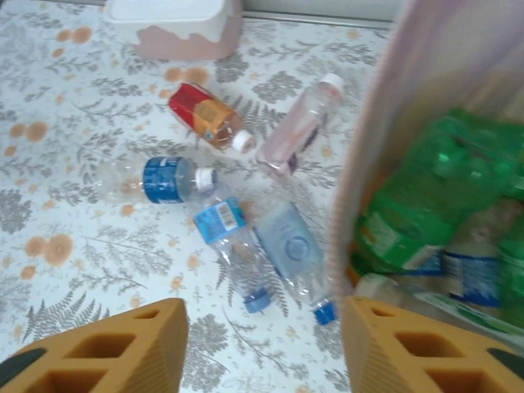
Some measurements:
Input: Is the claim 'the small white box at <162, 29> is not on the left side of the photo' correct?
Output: no
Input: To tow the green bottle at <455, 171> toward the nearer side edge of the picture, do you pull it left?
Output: no
